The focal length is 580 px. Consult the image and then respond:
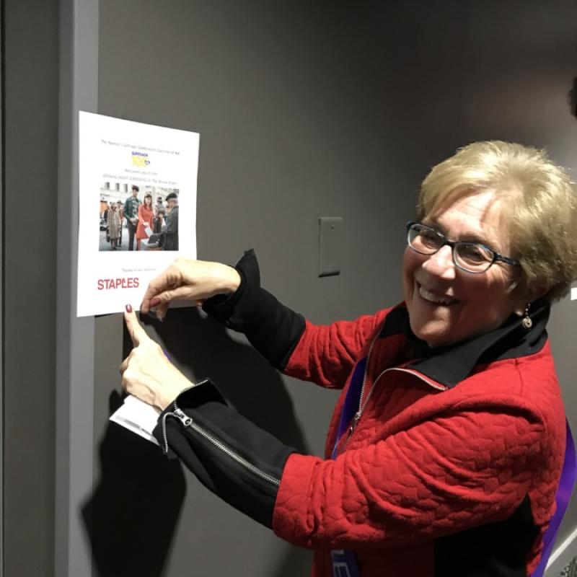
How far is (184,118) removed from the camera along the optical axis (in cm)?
99

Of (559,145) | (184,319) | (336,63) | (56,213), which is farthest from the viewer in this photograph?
(559,145)

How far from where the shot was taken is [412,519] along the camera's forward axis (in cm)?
77

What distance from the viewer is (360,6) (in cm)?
130

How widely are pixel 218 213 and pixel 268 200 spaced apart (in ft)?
0.43

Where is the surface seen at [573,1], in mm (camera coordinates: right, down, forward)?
(1069, -1077, 2156)

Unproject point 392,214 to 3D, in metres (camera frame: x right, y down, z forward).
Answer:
(0.28, -0.20, 1.52)

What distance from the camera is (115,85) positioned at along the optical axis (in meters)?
0.88

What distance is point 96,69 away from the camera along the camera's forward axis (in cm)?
84

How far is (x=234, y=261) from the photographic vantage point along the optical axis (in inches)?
43.9

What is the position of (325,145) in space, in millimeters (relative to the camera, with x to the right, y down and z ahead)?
(83, -318, 1279)

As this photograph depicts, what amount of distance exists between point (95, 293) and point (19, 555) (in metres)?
0.48

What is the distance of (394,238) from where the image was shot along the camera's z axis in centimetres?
155

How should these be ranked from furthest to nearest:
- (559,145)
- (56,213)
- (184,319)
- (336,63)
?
(559,145) > (336,63) > (184,319) > (56,213)

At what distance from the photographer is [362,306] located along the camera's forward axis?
149 centimetres

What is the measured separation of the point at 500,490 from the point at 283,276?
2.05ft

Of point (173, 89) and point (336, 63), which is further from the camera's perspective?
point (336, 63)

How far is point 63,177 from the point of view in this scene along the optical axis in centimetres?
85

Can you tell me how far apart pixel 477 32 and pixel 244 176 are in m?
1.03

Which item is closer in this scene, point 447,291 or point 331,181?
point 447,291

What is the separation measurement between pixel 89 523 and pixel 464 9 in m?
1.60

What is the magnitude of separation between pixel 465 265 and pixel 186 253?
48cm

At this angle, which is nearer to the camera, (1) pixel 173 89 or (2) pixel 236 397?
(1) pixel 173 89
